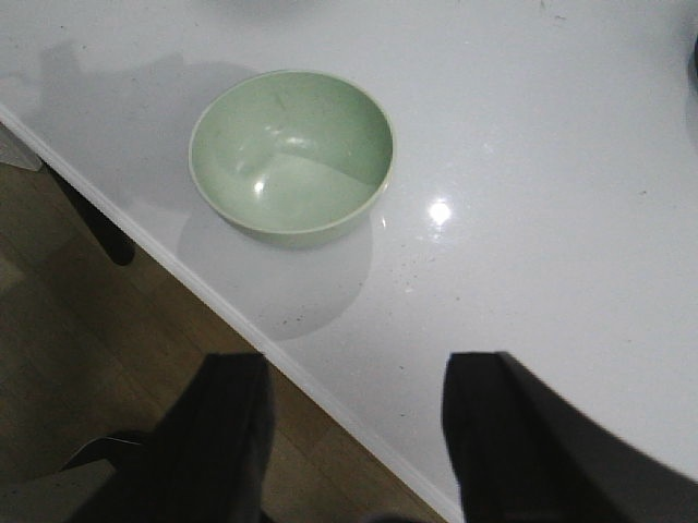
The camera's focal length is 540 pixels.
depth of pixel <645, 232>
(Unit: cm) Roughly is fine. Approximately 39 cm.
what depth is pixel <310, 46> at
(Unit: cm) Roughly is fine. Around 48 cm.
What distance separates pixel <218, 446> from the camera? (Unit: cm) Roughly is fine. Maybe 8 cm.
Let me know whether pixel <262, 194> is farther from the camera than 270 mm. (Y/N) Y
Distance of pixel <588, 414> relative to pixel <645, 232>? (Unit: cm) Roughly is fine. Somewhere around 14 cm.
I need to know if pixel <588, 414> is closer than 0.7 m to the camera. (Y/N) Y
